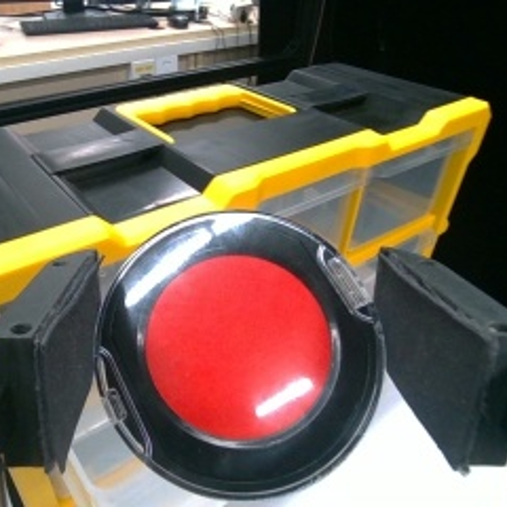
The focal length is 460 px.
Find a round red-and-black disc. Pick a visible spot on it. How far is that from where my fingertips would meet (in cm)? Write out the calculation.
Where the fingertips would meet: pixel (229, 284), depth: about 11.4 cm
Round red-and-black disc: pixel (239, 351), depth: about 8.3 cm
Forward = object depth - fingertip depth = 8.3 - 11.4 = -3.1 cm
Right of the fingertips: about -0.1 cm
Down from the fingertips: about 1.0 cm
Total distance = sqrt(forward^2 + right^2 + down^2) = sqrt((-3.1)^2 + (-0.1)^2 + 1.0^2) = 3.3 cm
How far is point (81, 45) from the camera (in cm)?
134.6
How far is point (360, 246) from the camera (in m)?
0.361
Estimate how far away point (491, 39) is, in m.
0.703
